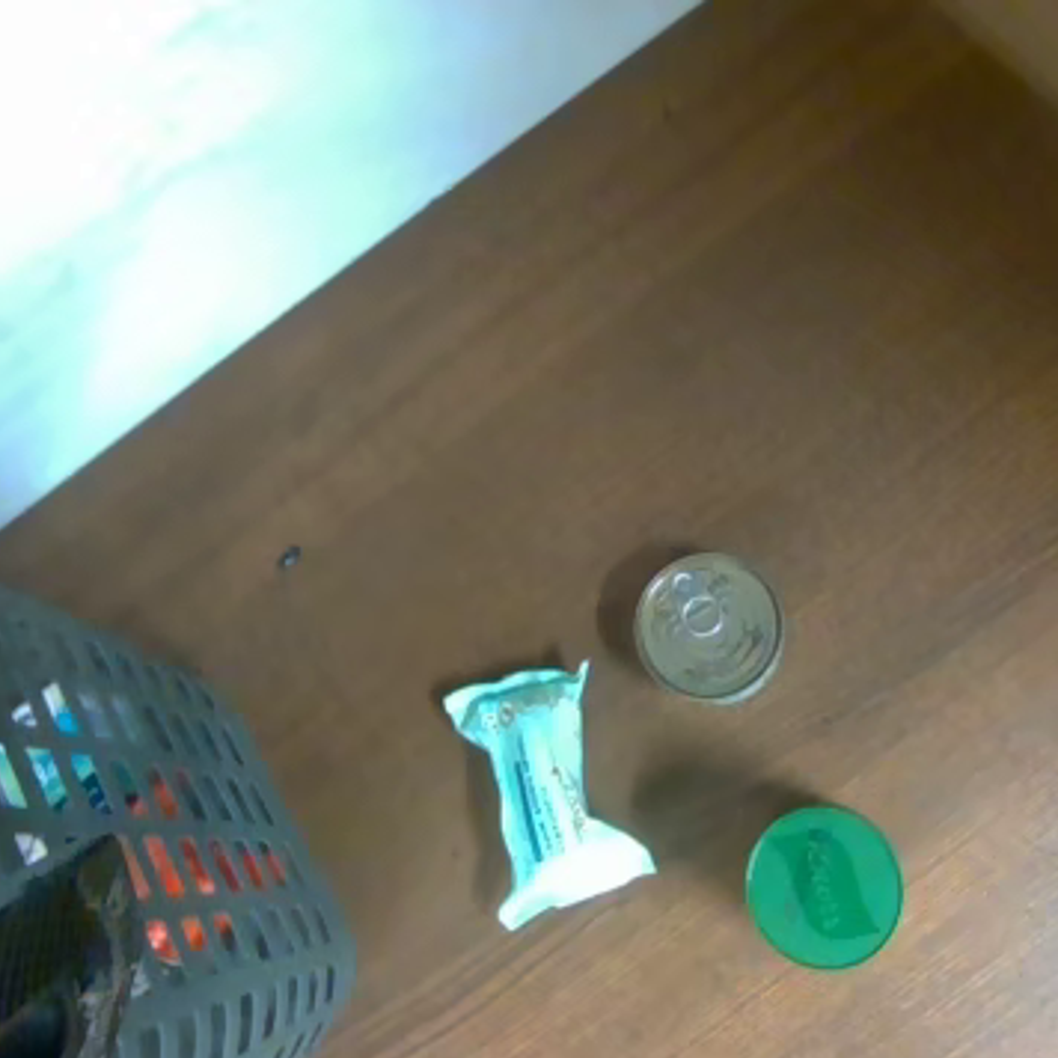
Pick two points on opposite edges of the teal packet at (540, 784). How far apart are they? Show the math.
True span ≈ 11.8 cm
Opposite edges: (504, 677), (579, 900)
Apparent span = √((579 - 504)² + (900 - 677)²) = 235 px
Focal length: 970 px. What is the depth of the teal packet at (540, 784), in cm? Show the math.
Depth = focal length · true span / apparent span = 970 · 11.8 / 235 = 48.7 cm
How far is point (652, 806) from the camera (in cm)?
50.5
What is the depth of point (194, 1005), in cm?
32.0
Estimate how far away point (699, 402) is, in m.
0.561
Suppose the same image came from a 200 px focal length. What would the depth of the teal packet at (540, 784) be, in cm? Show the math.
Depth = focal length · true span / apparent span = 200 · 11.8 / 235 = 10.0 cm
